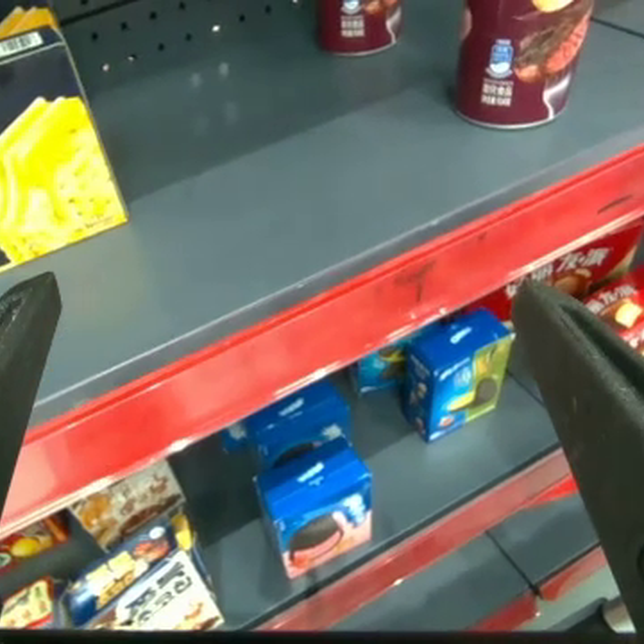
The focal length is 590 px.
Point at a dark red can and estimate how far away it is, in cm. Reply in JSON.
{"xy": [523, 34], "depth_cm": 31.6}
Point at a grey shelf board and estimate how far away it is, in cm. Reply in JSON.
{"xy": [301, 161], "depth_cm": 36.2}
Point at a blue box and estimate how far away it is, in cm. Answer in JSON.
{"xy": [313, 491], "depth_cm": 51.3}
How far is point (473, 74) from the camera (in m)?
0.346
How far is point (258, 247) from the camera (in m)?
0.313
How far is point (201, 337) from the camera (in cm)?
27.7
